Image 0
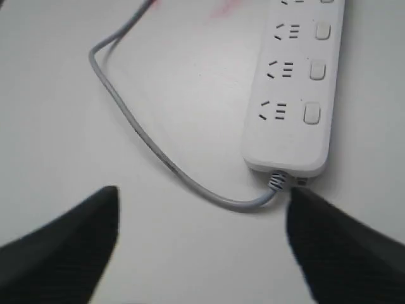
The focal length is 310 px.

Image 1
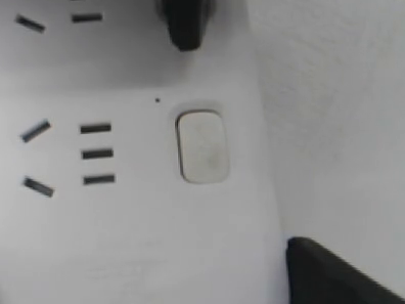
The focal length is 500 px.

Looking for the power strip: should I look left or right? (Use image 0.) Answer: right
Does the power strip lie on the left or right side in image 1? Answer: left
